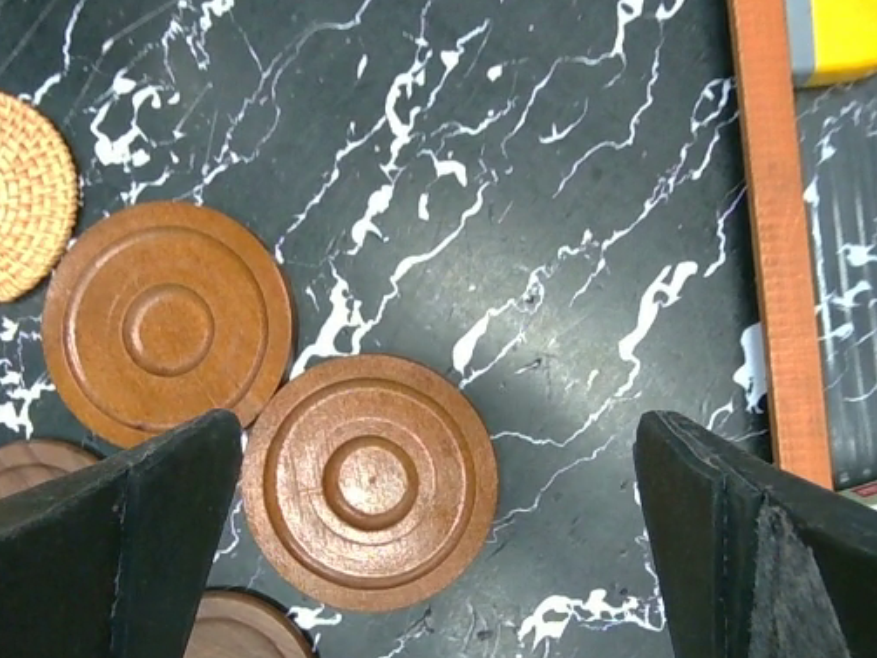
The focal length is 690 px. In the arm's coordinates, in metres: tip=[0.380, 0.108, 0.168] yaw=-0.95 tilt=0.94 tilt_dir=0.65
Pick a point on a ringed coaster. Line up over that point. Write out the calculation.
Ringed coaster: at (168, 322)
Going straight down, the gripper lands at: (459, 404)
Offset right in the image: about -0.126 m
Offset up in the image: about 0.036 m
Image right, in the arm's axes = (cos(yaw), sin(yaw)) = (cos(-0.95), sin(-0.95)) = (0.582, -0.813)
Image up, in the arm's axes = (-sin(yaw), cos(yaw)) = (0.813, 0.582)
Move = offset right * image right + offset up * image up = -0.126 * (0.582, -0.813) + 0.036 * (0.813, 0.582) = (-0.044, 0.123) m
Target = tip + move = (0.380, 0.108) + (-0.044, 0.123) = (0.336, 0.231) m
Distance to move = sqrt((-0.044)^2 + 0.123^2) = 0.131 m
Already lined up (within 0.02 m)? 0.131 >= 0.02, so no
